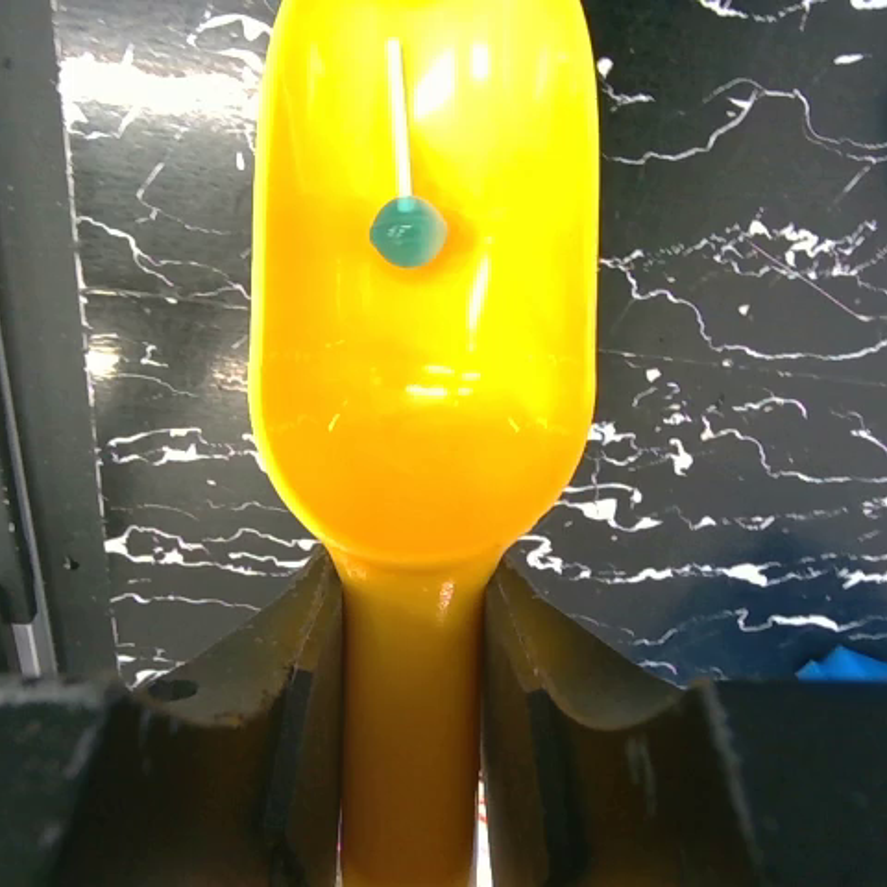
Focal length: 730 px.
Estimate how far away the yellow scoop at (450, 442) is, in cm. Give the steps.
Actual size: about 5.3 cm
Endpoints: (258, 439), (581, 445)
Size in the image = sqrt((581 - 258)^2 + (445 - 439)^2) = 323 px
Depth = focal length * actual size / size in the image = 730 * 5.3 / 323 = 12.0 cm
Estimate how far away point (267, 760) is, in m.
0.068
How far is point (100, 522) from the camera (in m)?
0.365
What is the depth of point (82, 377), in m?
0.321
